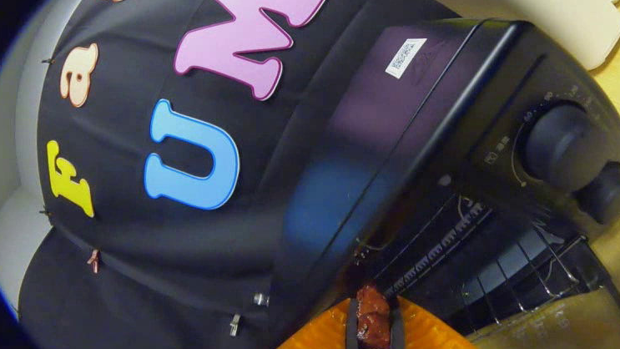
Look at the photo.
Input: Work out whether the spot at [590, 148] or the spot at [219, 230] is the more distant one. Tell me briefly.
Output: The spot at [219, 230], by depth.
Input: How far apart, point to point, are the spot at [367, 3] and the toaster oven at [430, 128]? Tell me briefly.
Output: Around 24.0 in, point to point.
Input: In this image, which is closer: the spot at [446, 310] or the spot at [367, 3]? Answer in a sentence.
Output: The closer one is the spot at [446, 310].
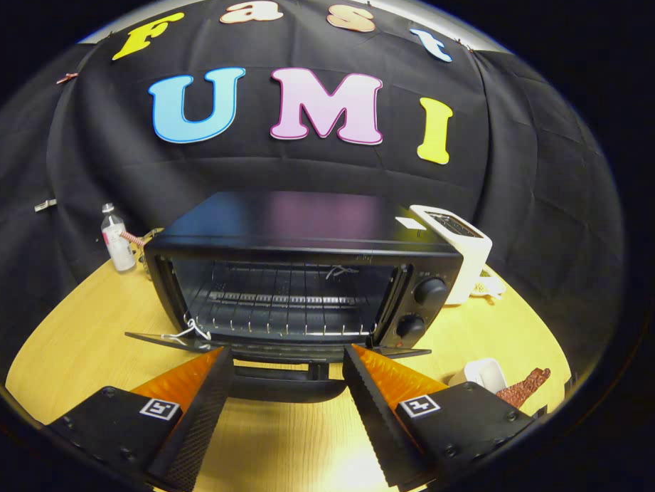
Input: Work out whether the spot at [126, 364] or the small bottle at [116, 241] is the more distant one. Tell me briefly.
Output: The small bottle at [116, 241], by depth.
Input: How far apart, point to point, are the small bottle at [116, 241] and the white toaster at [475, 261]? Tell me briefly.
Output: Around 29.5 in, point to point.
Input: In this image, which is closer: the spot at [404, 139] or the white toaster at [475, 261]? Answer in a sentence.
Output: The closer one is the white toaster at [475, 261].
